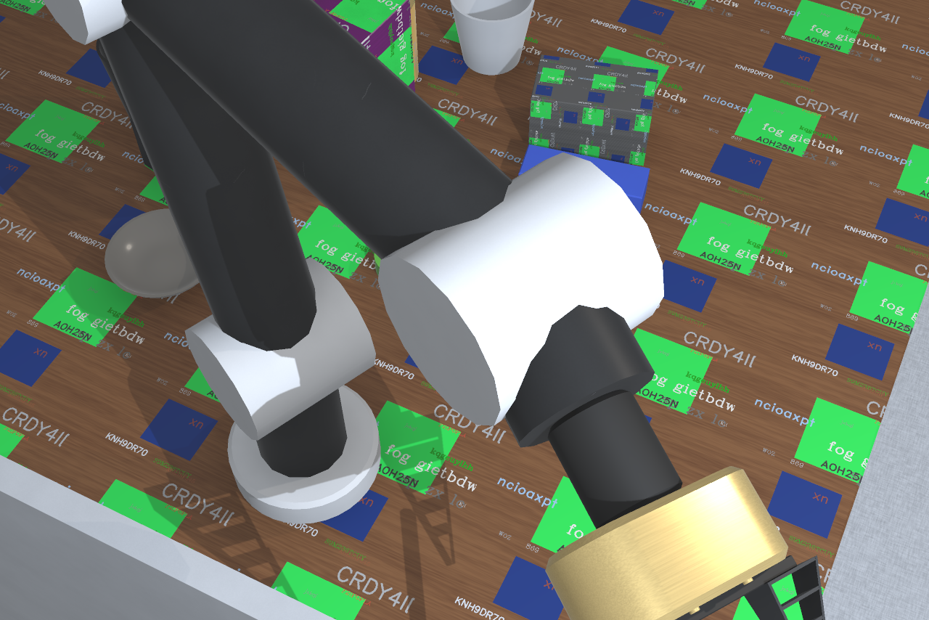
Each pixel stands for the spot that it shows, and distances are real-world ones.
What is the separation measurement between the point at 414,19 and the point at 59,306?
457mm

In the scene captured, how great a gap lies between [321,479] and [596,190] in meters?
0.491

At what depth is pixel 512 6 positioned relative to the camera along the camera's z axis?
130.9 cm

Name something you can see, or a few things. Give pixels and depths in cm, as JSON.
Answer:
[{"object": "box", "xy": [592, 108], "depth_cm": 117.9}]

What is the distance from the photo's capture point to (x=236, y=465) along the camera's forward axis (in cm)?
99.3

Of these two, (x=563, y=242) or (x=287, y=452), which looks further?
(x=287, y=452)

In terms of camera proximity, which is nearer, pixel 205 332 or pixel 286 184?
pixel 205 332

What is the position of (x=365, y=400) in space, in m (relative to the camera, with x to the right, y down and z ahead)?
(-0.089, 0.081, 1.069)

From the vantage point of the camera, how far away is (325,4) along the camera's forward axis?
107.5 centimetres

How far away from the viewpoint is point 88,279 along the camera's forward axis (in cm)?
115.1

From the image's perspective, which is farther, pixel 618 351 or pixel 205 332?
pixel 205 332

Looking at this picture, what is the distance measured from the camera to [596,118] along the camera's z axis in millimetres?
1189

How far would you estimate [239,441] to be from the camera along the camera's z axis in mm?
1006

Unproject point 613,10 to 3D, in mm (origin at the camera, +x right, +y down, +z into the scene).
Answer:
(171, -343, 1371)

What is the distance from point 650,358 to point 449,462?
8.34 inches

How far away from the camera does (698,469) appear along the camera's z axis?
102.6 centimetres

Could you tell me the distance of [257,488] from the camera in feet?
3.217

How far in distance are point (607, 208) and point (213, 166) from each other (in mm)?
280
